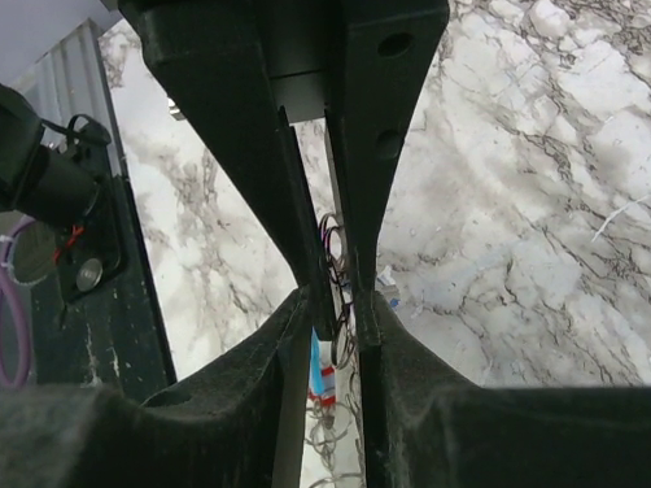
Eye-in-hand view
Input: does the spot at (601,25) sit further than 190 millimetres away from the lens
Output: yes
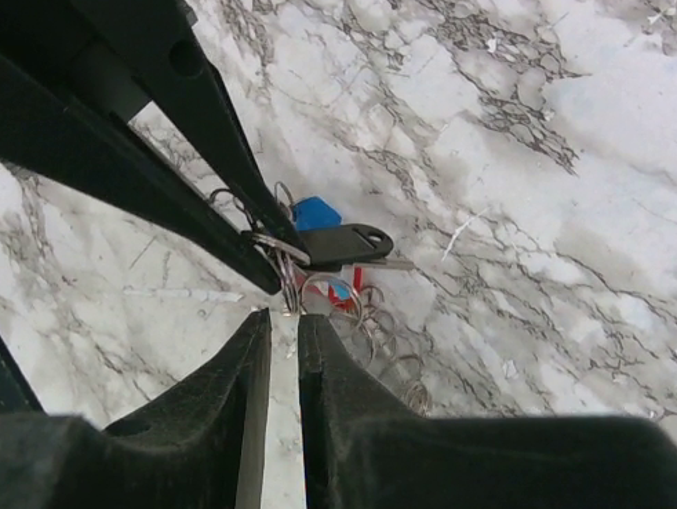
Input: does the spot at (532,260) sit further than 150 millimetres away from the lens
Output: yes
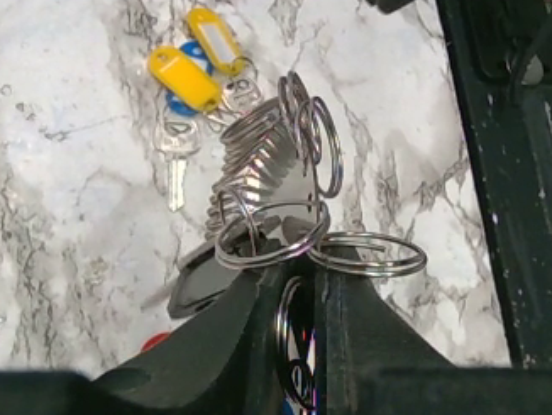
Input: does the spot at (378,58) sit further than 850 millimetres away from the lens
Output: no
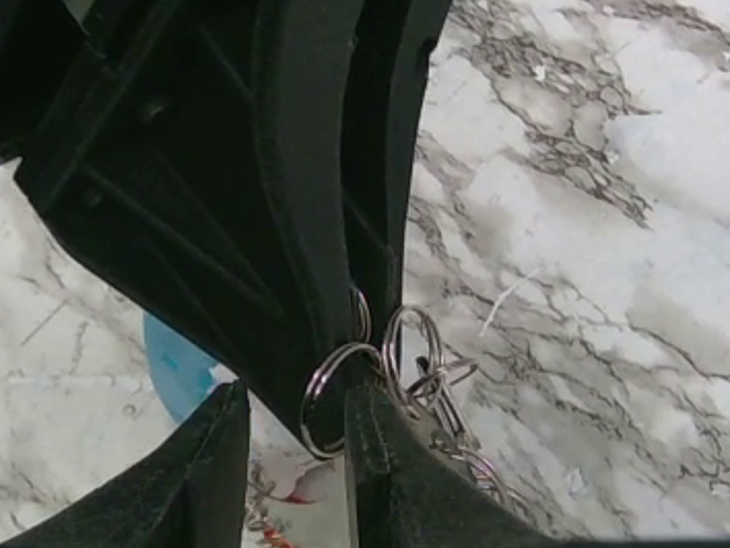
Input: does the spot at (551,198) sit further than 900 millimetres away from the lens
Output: no
